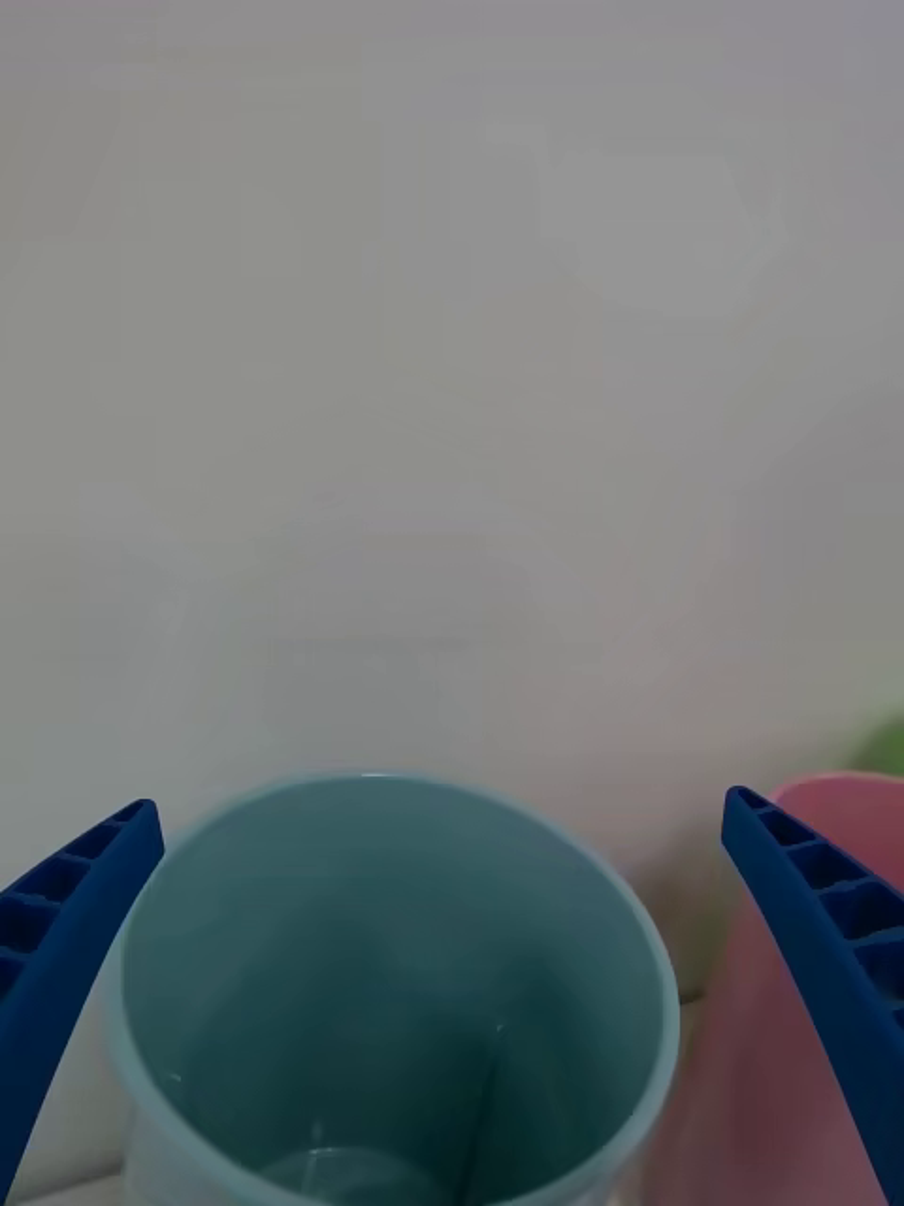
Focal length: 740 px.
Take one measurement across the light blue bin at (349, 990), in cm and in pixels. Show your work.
Real size: about 15.7 cm
Edges: (112, 990), (675, 990)
Apparent size = 675 - 112 = 563 px
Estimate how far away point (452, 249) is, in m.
0.252
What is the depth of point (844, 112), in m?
0.290
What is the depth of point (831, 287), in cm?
31.6
